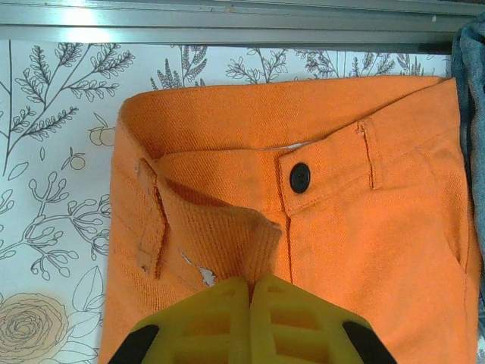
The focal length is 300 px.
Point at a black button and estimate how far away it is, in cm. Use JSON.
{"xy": [300, 177], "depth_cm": 19.4}
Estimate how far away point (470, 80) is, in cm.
25.1
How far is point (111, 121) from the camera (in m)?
0.16
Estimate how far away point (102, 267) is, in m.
0.16
